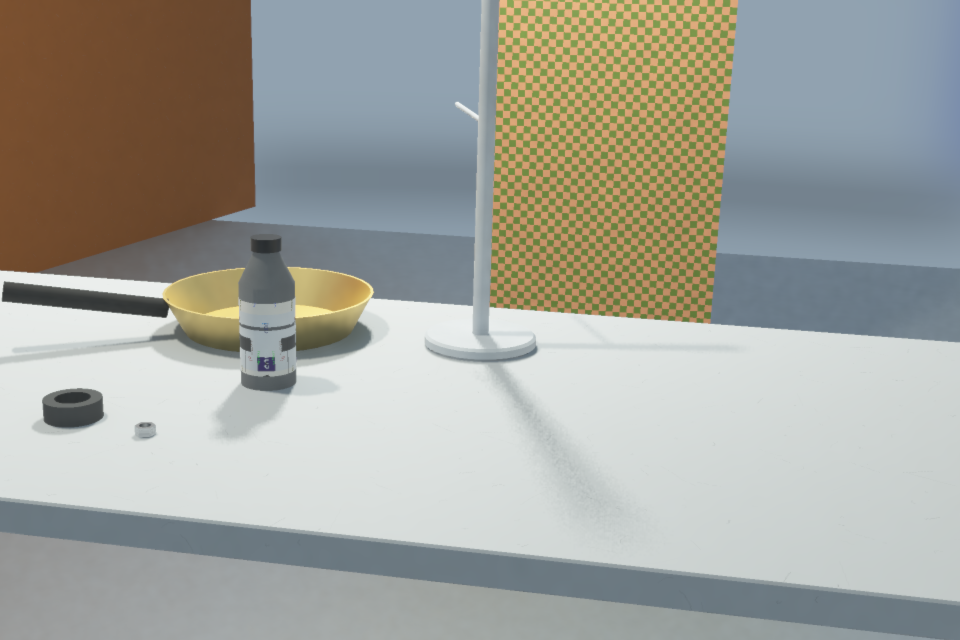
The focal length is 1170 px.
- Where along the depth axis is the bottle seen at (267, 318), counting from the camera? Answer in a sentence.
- The distance from the camera to the bottle seen at (267, 318) is 1.14 m.
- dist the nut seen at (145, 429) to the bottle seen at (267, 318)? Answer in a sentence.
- The estimated distance from the bottle seen at (267, 318) to the nut seen at (145, 429) is 0.17 m.
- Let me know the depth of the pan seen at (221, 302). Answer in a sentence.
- The pan seen at (221, 302) lies at roughly 1.43 m from the camera.
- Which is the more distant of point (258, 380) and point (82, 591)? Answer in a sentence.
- When point (258, 380) and point (82, 591) are compared by camera distance, the farther is point (82, 591).
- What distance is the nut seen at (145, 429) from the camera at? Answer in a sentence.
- From the viewpoint of this photo, the nut seen at (145, 429) is 1.03 m away.
